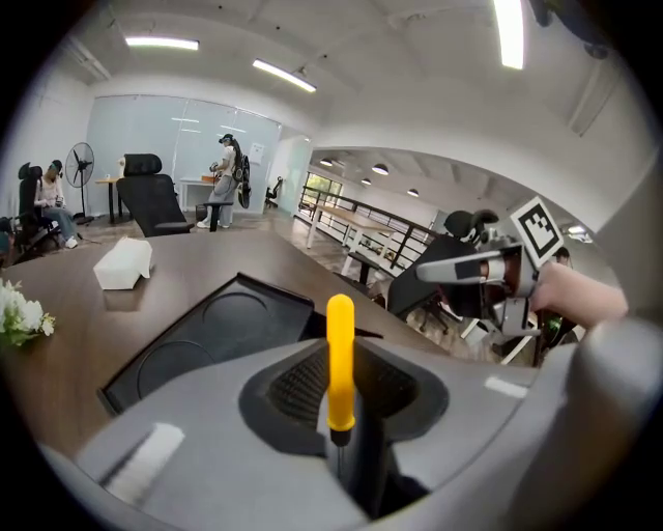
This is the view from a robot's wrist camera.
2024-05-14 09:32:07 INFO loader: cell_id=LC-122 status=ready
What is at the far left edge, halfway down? White flowers with green leaves
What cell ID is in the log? The cell ID in the log is LC-122.
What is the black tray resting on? The black tray is on the brown table.
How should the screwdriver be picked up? Grip it firmly by the handle
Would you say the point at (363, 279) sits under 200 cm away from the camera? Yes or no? yes
